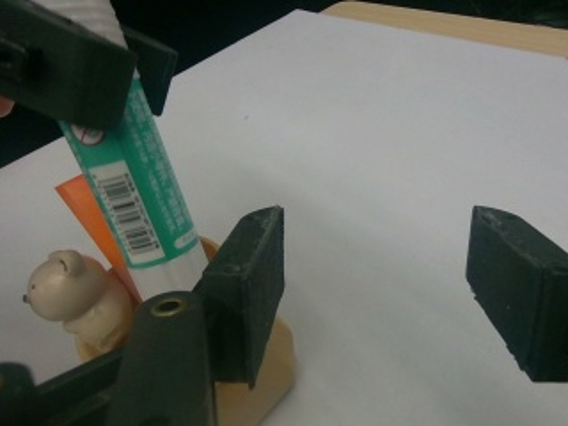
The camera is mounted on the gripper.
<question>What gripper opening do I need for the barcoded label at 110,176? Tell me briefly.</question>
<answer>The width of the barcoded label at 110,176 is 0.011 meters.</answer>
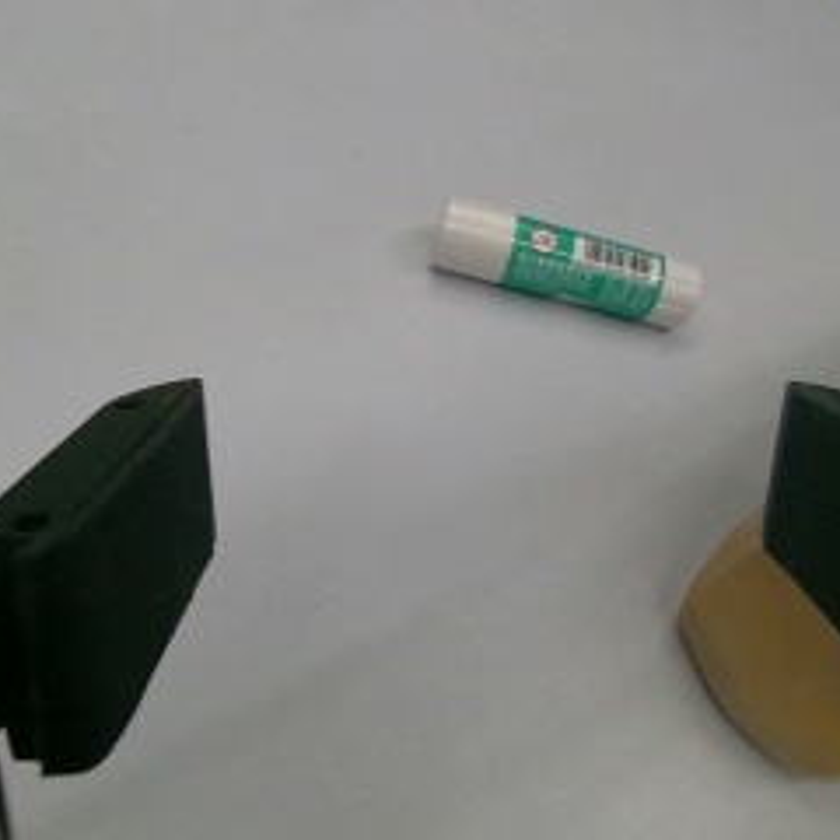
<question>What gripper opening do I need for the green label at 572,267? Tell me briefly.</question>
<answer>The width of the green label at 572,267 is 0.023 meters.</answer>
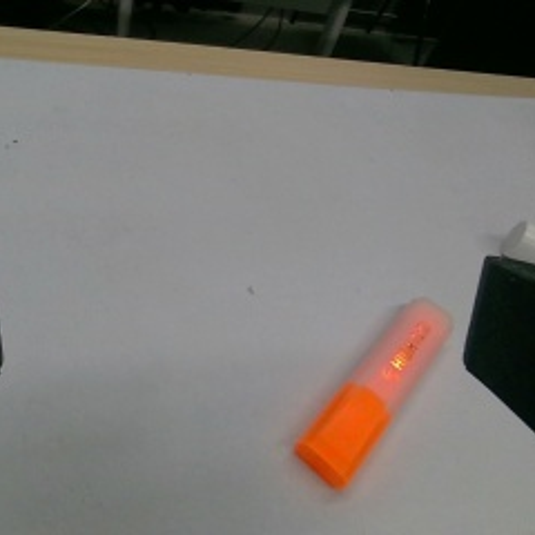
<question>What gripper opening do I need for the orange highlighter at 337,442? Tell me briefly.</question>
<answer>The width of the orange highlighter at 337,442 is 0.024 meters.</answer>
